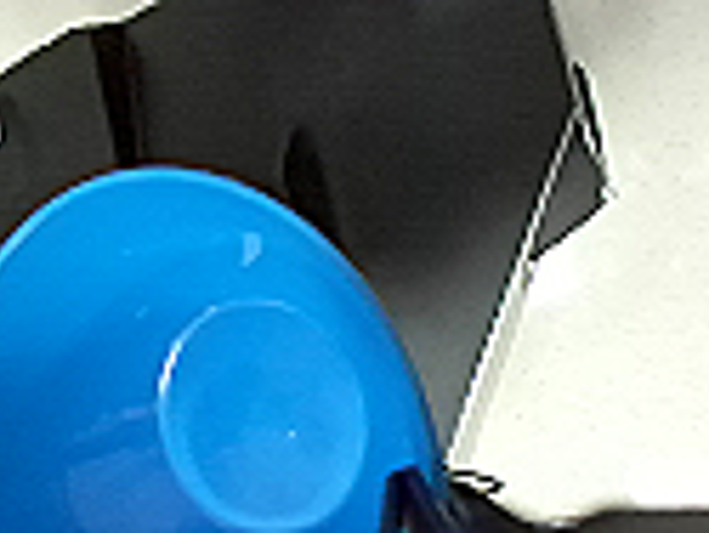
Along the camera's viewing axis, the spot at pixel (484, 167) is 39.0cm out.
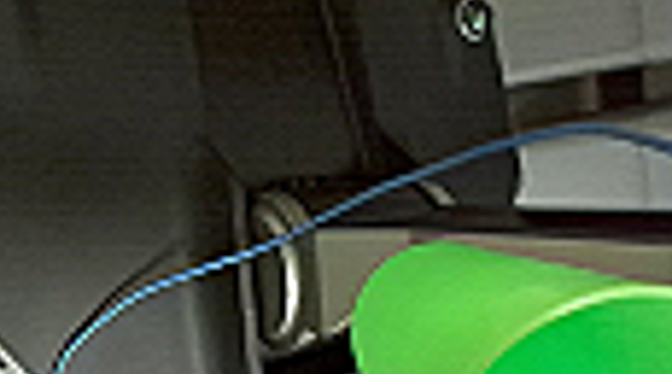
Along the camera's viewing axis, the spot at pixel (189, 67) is 44.2cm out.
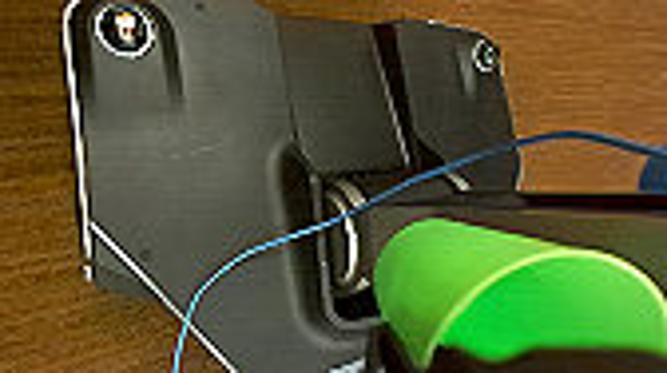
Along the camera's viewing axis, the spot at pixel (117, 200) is 35.6cm out.
